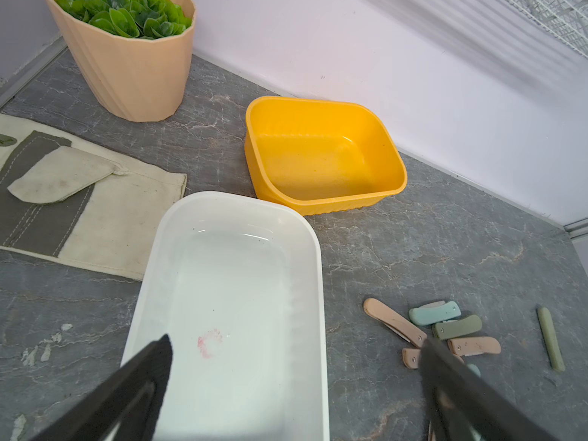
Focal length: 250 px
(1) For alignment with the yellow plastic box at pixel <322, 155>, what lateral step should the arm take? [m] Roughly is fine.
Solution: right: 0.06m
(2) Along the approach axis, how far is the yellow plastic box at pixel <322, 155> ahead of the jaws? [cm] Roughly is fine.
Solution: 37cm
